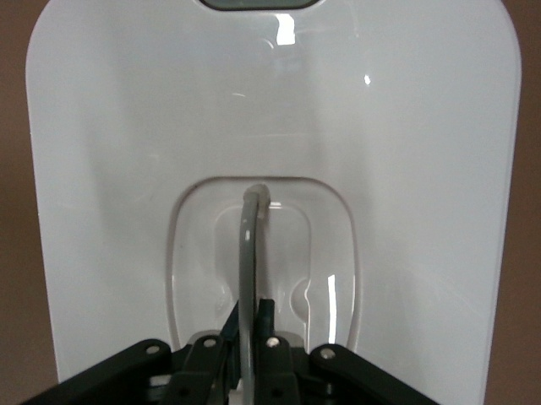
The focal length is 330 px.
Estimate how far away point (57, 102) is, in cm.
18.1
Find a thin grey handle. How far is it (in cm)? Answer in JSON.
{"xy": [248, 271], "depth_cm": 13.1}
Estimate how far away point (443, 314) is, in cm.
20.7
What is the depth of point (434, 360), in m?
0.27
